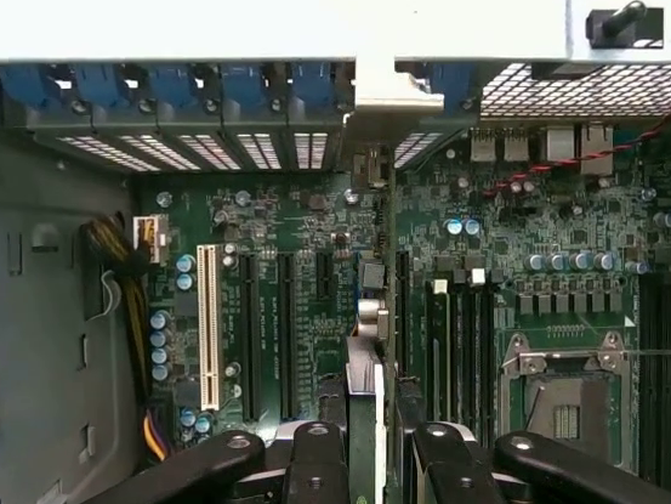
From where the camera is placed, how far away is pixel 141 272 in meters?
0.205

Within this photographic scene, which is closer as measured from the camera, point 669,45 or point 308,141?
point 669,45

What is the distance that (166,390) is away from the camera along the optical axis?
0.256m

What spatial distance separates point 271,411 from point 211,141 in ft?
0.501

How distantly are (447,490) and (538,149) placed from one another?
0.213 m

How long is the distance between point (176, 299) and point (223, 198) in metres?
0.059

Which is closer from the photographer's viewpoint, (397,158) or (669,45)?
(669,45)

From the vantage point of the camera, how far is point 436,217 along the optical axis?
26.4 cm

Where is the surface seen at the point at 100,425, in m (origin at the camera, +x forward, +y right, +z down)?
(0.214, -0.106, 0.078)

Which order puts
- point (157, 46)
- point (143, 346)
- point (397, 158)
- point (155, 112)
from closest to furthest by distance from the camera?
point (157, 46)
point (155, 112)
point (397, 158)
point (143, 346)

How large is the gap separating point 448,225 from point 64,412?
0.645 ft

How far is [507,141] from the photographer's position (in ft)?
0.816

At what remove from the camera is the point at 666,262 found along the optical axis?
0.884ft

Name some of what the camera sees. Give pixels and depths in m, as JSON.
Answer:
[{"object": "gpu", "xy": [363, 378], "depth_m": 0.143}]

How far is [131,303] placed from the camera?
0.237 m

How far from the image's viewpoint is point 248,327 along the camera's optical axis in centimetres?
25.6

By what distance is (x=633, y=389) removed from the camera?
10.72 inches

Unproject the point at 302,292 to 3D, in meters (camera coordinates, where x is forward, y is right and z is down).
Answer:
(0.260, -0.018, 0.022)
